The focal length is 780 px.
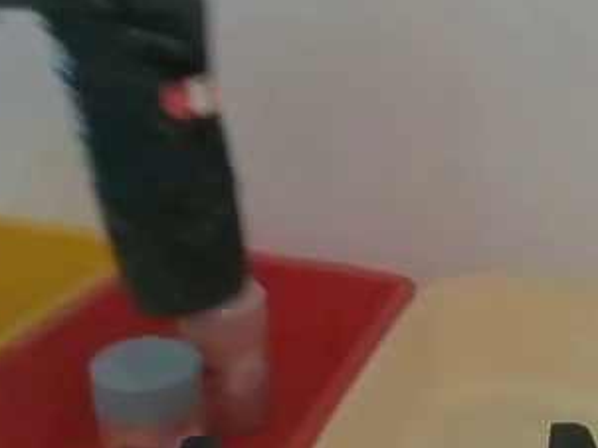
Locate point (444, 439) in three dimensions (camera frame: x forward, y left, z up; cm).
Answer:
(42.8, -8.2, -12.1)

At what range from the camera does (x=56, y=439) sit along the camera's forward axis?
431 mm

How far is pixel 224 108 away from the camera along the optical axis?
57.0cm

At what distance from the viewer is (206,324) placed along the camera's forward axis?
0.416 meters

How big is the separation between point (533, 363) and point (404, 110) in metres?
0.187

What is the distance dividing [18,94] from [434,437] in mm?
411

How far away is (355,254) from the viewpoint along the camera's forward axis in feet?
1.877

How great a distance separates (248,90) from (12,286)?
0.221 metres

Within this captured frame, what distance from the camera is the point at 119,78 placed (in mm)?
267

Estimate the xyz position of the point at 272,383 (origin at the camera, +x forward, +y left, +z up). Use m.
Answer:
(0.477, 0.016, -0.099)

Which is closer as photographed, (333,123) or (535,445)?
(535,445)

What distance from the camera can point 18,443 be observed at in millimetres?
413

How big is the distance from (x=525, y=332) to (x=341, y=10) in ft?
0.780

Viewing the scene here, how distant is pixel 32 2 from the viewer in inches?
9.86

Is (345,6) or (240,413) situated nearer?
(240,413)

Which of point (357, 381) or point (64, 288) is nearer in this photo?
point (357, 381)

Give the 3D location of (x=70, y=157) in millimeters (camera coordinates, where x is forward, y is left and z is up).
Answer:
(622, 177, 51)

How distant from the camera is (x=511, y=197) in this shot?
20.51 inches

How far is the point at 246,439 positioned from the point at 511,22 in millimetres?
298

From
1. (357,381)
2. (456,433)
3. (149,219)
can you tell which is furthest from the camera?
(456,433)

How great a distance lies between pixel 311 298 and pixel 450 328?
90 mm

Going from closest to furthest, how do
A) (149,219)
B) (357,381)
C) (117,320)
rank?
(149,219) < (357,381) < (117,320)

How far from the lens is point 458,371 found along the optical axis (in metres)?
0.478
